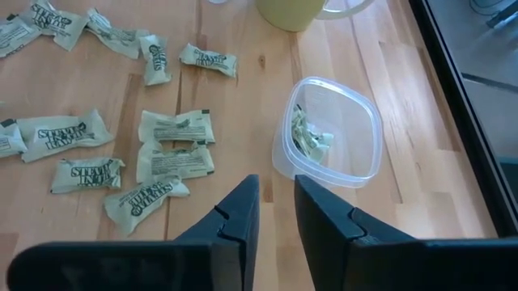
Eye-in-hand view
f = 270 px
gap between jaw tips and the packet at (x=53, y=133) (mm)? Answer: 180 mm in a straight line.
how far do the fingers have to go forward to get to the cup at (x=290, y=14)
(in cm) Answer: I'd say 23.9 cm.
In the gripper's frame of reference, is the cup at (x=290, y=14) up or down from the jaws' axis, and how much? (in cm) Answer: The gripper should go 8.8 cm up.
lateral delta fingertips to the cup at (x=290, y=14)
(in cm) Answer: Approximately 2.7 cm to the right.
